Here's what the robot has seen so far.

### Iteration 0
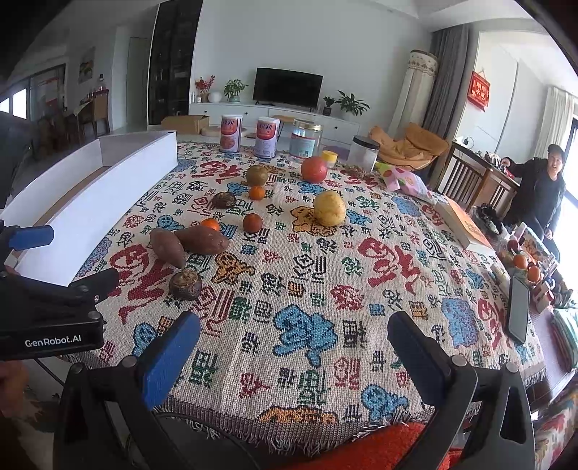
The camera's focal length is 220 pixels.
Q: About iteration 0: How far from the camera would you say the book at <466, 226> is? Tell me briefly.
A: Approximately 0.462 m.
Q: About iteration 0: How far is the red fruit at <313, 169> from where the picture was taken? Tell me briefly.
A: It's about 0.492 m away.

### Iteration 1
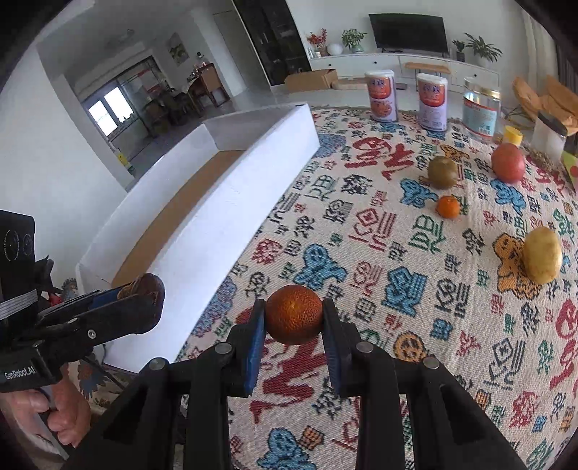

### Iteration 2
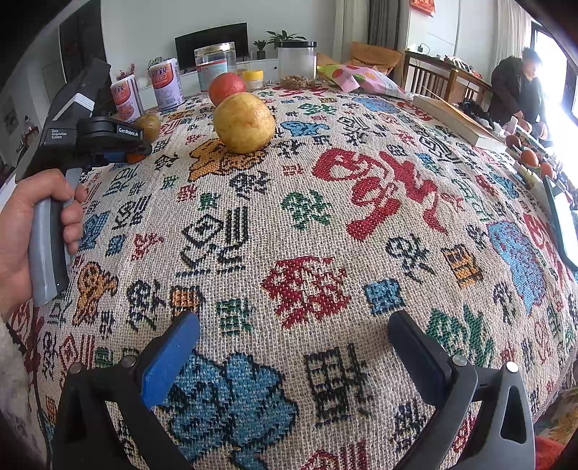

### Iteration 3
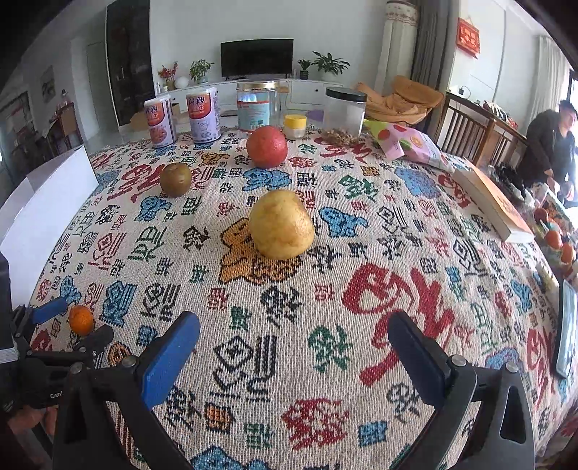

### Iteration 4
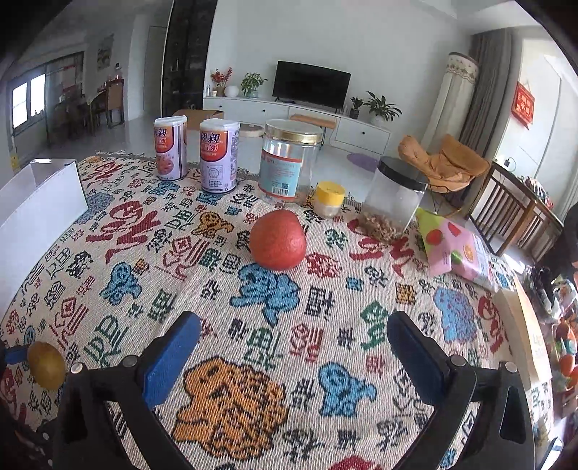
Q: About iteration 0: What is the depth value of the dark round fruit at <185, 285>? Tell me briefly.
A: 0.232 m.
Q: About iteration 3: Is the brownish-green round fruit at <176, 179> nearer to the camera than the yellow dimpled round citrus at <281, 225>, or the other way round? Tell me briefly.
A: Should be the yellow dimpled round citrus.
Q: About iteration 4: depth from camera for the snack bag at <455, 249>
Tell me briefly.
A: It's roughly 0.275 m from the lens.
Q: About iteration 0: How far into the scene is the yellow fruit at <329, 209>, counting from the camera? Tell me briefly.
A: It's 0.358 m away.
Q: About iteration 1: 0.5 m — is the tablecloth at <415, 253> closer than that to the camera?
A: yes
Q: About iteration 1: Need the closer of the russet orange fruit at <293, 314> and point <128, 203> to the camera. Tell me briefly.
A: That's the russet orange fruit at <293, 314>.
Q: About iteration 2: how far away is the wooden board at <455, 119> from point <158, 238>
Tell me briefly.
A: About 0.494 m.
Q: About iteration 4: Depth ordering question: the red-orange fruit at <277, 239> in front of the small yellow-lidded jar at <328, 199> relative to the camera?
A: yes
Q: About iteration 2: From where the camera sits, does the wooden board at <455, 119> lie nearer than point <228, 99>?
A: no
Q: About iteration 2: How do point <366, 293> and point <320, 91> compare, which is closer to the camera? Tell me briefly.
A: Point <366, 293> is nearer.
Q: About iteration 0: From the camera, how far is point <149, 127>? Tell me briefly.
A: The camera is 2.542 m from point <149, 127>.
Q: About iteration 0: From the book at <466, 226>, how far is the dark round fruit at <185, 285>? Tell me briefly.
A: Around 0.642 m.
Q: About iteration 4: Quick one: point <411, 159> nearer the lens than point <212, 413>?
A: no
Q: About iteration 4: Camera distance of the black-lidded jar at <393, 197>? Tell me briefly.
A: The depth is 0.292 m.
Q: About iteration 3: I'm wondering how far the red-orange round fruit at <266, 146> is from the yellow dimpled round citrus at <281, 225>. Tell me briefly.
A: The distance is about 0.173 m.
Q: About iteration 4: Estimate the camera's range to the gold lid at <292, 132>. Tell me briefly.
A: Close to 0.278 m.
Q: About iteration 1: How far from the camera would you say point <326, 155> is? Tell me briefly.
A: It's 0.381 m away.
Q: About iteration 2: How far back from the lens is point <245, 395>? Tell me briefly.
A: Around 0.086 m.
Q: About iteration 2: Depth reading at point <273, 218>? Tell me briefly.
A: Estimated at 0.153 m.
